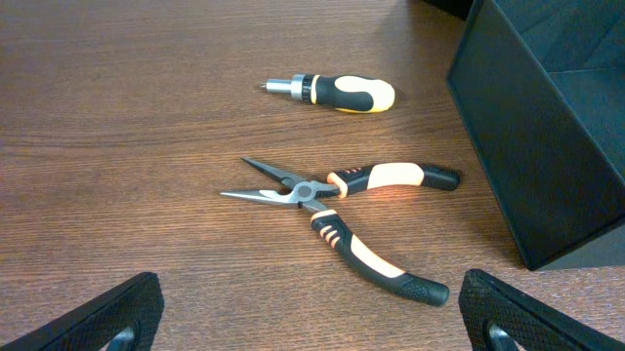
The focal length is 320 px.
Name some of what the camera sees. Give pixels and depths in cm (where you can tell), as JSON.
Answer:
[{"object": "screwdriver", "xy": [332, 92], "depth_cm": 25.7}, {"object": "needle-nose pliers", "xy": [332, 230]}]

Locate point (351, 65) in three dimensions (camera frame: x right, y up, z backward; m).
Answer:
(0.037, 0.109, -0.311)

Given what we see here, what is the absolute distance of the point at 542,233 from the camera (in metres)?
0.18

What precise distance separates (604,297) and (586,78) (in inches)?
8.02

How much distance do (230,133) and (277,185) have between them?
0.07 m

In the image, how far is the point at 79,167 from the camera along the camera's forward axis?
25.2cm

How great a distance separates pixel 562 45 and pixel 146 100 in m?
0.37

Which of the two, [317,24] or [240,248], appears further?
[317,24]

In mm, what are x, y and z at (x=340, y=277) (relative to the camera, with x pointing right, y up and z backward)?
(17, -63, -199)

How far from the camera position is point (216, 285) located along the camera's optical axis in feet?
0.65

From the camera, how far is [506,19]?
8.12 inches

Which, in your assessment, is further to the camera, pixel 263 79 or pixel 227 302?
pixel 263 79

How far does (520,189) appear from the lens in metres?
0.20

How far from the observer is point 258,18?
1.190 ft

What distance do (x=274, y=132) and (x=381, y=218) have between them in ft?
0.37

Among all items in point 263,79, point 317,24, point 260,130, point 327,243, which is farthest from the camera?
point 317,24

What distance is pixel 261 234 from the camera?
0.22 metres

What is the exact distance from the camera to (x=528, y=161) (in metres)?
0.19
